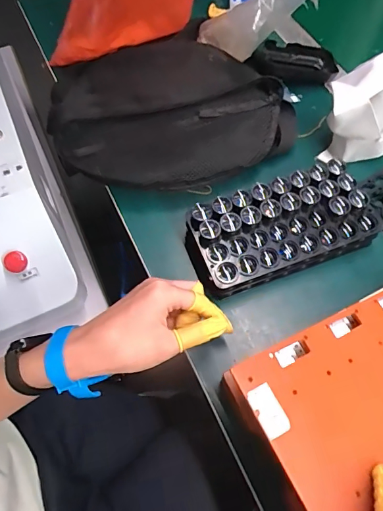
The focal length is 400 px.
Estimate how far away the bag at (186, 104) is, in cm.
52.8
